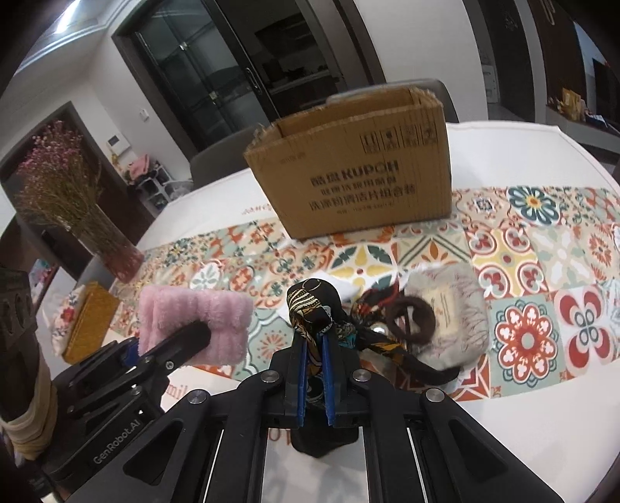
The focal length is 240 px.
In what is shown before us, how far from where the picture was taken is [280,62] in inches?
99.76

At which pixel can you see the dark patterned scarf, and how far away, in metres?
(310,306), 0.120 metres

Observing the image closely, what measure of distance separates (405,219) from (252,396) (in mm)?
279

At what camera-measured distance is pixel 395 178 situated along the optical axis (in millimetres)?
243

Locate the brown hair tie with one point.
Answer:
(411, 319)

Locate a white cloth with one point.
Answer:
(343, 288)

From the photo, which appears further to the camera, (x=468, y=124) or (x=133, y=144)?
(x=133, y=144)

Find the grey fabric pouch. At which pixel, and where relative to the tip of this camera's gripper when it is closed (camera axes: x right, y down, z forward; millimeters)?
(453,317), offset (118, 7, 46)

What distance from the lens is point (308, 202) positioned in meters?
0.292

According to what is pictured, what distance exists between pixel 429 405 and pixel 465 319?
139mm

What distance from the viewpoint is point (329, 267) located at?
30.2cm

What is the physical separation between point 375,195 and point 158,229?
0.778m

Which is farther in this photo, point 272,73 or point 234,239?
point 272,73

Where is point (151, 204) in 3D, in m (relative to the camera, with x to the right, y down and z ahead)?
(-1.478, -0.567, 1.757)

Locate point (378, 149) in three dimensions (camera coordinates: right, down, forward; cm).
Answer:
(6.7, -12.2, 22.0)

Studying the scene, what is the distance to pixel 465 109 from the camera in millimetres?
936

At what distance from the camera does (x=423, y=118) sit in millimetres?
182

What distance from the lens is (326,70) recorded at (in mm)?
2311

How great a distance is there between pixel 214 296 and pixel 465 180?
38.0 cm

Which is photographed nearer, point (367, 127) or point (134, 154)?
point (367, 127)

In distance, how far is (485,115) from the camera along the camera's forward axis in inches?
35.68
